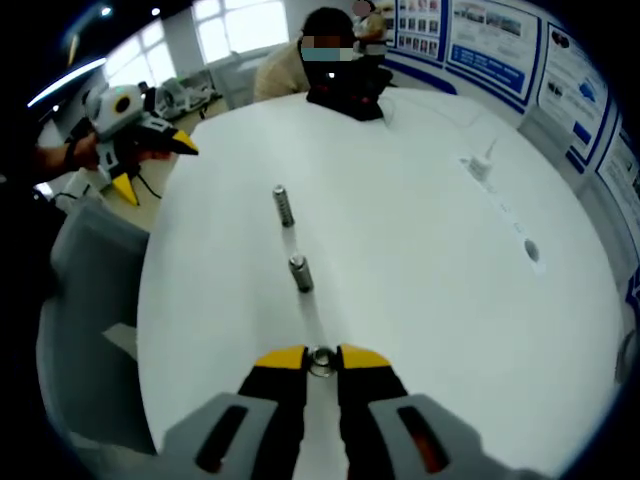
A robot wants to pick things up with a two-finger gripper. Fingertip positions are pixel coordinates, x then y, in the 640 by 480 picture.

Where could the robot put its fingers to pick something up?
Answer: [[284, 283], [321, 270]]

